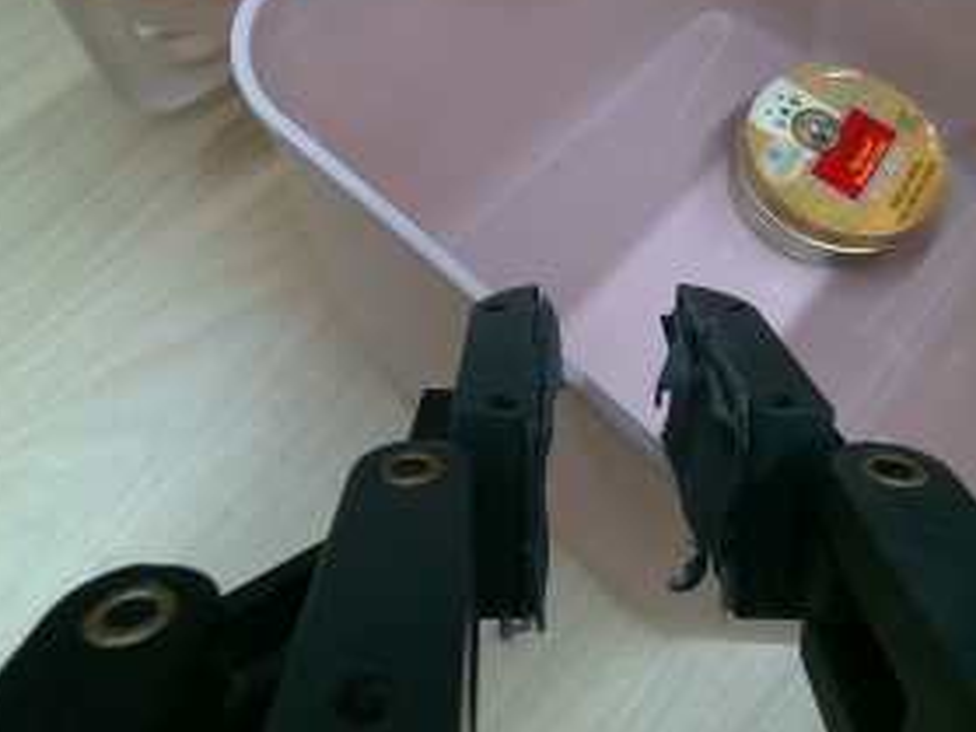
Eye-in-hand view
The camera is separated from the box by 10.1 centimeters.
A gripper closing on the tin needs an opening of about 7.1 centimeters.
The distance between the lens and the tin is 25.5 centimeters.
